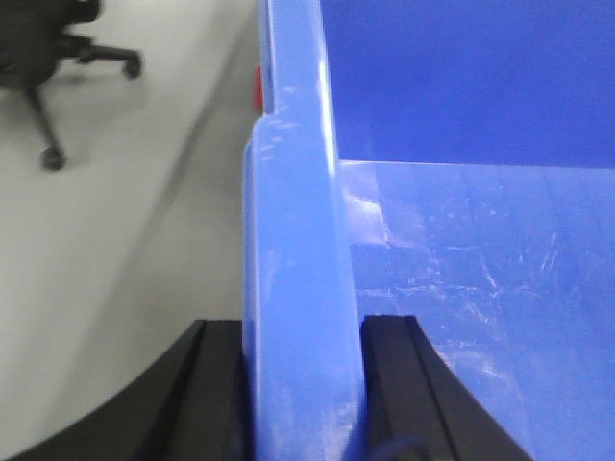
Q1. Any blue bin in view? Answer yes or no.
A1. Yes

